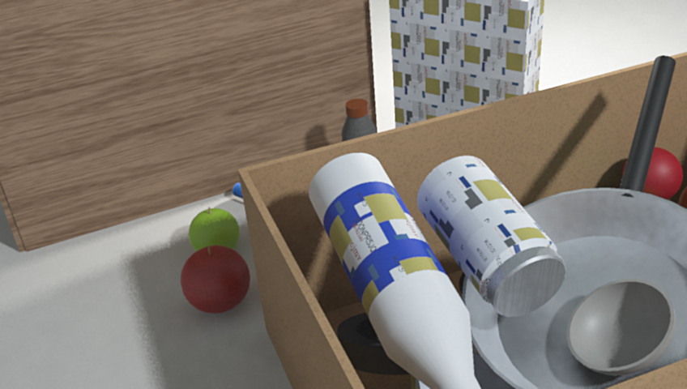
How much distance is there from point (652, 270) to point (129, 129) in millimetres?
669

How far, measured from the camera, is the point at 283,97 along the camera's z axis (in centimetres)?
116.4

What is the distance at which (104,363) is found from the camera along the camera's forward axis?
0.937m

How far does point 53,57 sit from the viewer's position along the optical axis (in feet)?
3.304

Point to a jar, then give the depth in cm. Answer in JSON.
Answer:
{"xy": [491, 237], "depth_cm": 70.9}

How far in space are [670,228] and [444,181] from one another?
0.717 feet

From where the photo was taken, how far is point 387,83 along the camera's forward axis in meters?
1.449

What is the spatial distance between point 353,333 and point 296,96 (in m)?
0.493

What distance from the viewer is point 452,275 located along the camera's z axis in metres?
1.011

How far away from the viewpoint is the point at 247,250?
1.087m

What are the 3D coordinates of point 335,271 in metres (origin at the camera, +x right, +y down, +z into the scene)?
(-0.009, 0.088, 0.946)

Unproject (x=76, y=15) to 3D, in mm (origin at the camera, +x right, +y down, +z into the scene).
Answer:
(-318, -213, 993)

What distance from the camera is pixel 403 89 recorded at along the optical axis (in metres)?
1.163

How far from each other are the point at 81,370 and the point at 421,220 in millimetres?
418

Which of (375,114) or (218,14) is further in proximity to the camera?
(375,114)

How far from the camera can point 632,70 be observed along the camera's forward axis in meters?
0.950

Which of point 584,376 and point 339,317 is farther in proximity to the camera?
point 339,317

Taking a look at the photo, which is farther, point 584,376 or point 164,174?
point 164,174
